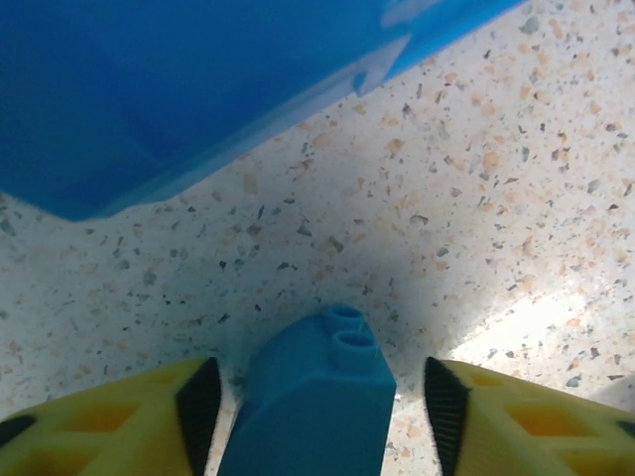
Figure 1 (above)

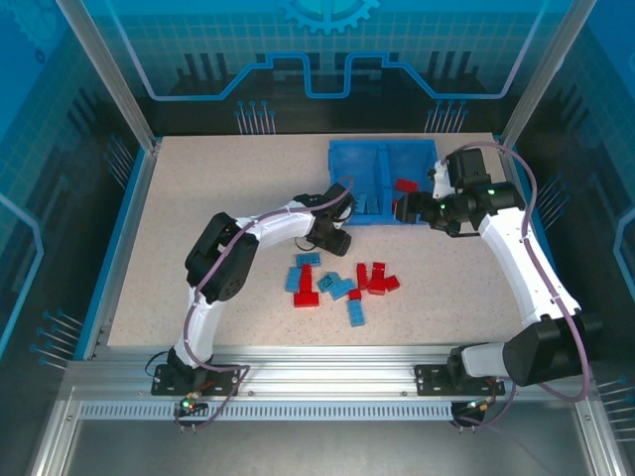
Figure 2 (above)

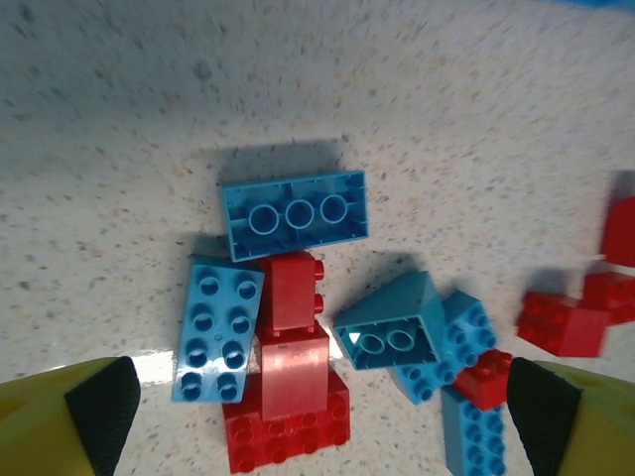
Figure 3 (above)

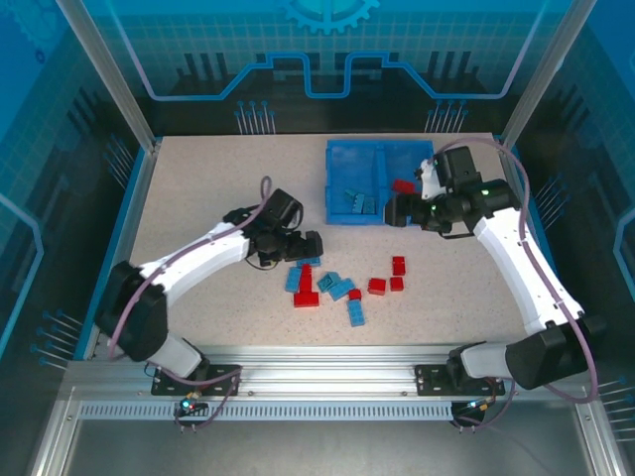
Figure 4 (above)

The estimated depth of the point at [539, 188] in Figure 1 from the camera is 3.9 inches.
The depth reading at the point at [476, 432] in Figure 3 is 9.1 inches.
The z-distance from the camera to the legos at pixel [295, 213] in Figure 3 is 6.8 inches.
